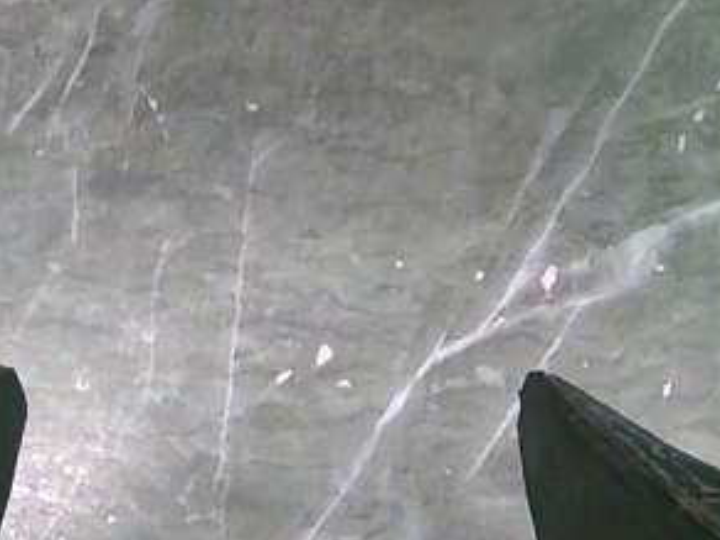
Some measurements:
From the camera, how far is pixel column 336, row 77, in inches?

10.3 inches

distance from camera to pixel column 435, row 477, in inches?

11.1 inches

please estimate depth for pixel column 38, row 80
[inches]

10.0 inches

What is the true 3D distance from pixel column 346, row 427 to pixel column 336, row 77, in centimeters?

9.8 centimeters

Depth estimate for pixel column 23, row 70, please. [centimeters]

25.4 centimeters

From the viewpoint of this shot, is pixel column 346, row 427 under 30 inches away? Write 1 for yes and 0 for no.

1

